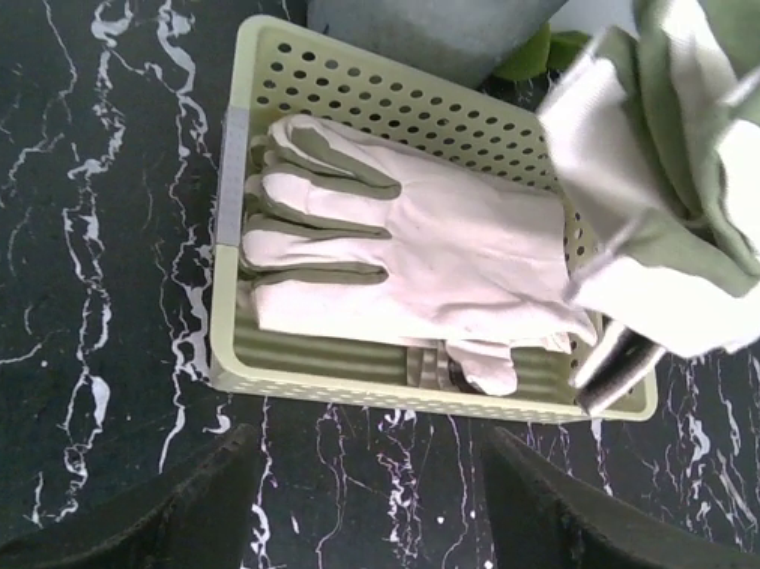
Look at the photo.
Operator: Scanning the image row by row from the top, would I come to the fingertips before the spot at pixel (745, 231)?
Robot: No.
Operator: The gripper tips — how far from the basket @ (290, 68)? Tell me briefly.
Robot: Distance from the claw tips to the basket @ (290, 68) is estimated at 29.3 cm.
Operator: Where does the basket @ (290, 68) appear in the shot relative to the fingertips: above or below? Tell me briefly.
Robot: The basket @ (290, 68) appears above the fingertips in the shot.
